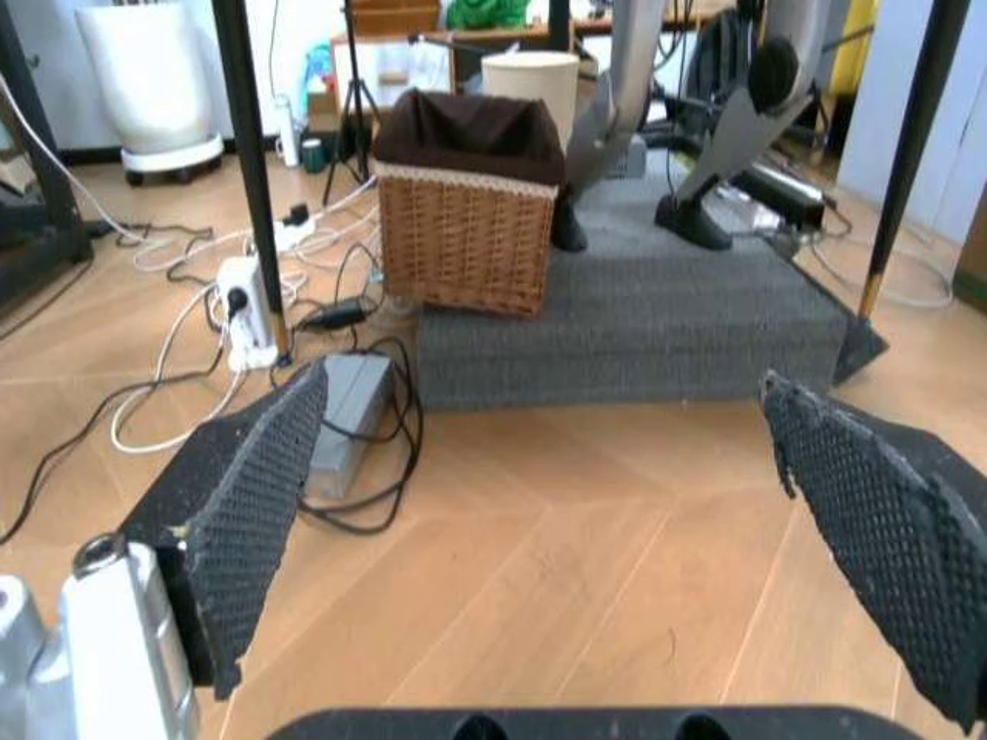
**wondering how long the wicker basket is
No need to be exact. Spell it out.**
Eleven inches.

